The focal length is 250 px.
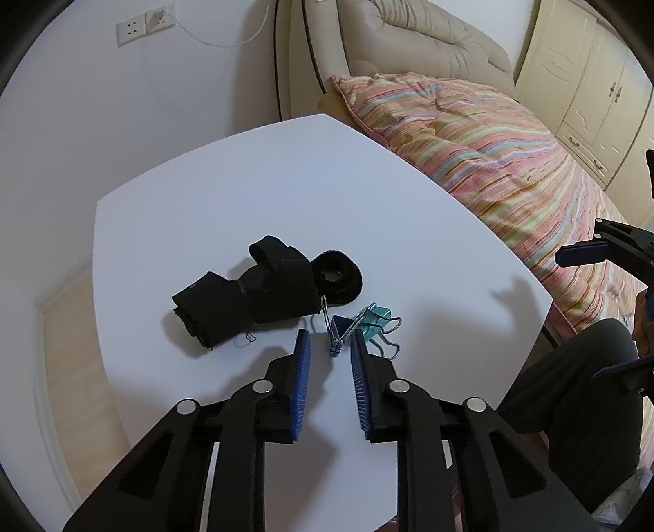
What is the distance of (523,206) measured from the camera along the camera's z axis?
0.361 metres

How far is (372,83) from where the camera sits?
46.9 centimetres

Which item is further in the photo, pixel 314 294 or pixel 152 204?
pixel 152 204

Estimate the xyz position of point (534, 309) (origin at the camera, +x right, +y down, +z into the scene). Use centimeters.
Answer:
(18.4, 2.7, 17.0)

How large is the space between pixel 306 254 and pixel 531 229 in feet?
1.359

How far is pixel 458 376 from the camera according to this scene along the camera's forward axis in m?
0.138

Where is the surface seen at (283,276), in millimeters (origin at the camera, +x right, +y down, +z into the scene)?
(-24, -1, 128)

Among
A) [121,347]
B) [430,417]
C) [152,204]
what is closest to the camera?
[430,417]

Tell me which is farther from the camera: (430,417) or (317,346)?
(317,346)

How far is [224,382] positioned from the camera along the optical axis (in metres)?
0.125

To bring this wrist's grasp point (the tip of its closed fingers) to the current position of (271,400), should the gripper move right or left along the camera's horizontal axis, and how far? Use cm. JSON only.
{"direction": "left", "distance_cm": 1.9}

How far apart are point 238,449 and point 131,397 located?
120mm

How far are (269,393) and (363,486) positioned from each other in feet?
0.284

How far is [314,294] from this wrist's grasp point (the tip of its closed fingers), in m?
0.028

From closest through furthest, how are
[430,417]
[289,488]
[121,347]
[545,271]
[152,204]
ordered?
[430,417]
[289,488]
[121,347]
[152,204]
[545,271]

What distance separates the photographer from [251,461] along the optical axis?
4.8 centimetres

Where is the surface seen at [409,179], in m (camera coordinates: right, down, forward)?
(0.084, -0.107, 0.245)

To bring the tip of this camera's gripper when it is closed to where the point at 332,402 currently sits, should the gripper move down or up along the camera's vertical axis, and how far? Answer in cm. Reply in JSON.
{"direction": "down", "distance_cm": 3.2}

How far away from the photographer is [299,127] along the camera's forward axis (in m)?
0.293

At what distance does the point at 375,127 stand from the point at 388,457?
58.8 centimetres

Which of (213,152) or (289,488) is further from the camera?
(213,152)

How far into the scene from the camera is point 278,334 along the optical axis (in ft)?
0.474

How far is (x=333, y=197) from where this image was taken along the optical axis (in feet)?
0.705

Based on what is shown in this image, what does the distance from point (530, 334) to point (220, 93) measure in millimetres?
914

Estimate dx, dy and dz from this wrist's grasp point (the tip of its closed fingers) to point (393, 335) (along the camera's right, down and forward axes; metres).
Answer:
(0.039, 0.000, 0.020)

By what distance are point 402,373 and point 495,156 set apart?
52.8cm

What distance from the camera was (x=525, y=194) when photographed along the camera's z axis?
14.91 inches
